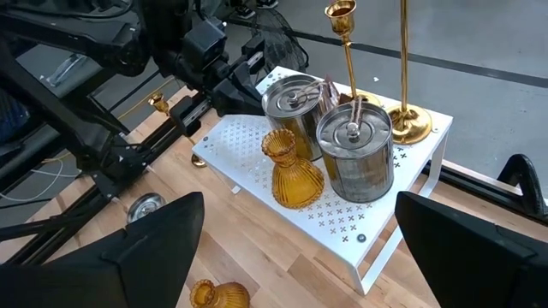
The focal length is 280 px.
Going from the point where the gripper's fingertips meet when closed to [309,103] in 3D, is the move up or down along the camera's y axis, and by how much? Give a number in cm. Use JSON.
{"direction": "up", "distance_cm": 7.7}

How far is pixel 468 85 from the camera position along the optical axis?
1599 millimetres

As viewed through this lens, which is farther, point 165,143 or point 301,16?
point 301,16

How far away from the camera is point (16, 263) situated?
646 millimetres

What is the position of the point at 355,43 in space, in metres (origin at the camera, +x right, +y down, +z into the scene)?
(0.613, -0.880, 2.188)

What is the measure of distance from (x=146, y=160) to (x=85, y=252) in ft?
2.397

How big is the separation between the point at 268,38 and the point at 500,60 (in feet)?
4.593

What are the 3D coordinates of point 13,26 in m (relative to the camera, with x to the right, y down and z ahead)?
(-0.370, -0.180, 0.387)

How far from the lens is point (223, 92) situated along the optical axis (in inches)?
14.59

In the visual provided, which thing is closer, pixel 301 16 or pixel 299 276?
pixel 299 276

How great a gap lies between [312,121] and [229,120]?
205 mm

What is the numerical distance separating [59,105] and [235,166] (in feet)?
1.305

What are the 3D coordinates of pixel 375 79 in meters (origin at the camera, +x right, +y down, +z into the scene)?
(0.655, -0.503, 1.868)

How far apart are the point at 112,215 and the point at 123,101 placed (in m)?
2.635

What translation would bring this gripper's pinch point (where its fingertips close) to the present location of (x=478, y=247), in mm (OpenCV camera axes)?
(40, 5, -40)

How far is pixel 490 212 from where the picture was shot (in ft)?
1.352

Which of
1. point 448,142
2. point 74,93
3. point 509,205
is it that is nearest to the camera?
point 509,205

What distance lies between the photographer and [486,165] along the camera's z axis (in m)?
1.289

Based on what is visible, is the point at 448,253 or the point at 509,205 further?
the point at 509,205

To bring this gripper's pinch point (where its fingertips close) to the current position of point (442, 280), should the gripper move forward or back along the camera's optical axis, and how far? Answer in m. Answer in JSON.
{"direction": "back", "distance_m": 0.027}

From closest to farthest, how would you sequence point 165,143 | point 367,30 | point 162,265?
point 162,265
point 165,143
point 367,30

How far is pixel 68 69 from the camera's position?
0.902m

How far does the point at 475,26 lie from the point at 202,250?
226.3cm

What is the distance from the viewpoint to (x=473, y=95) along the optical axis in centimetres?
154.8

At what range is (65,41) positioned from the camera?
397 millimetres

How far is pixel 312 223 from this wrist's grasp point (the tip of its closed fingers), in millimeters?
228

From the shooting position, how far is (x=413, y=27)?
2078mm
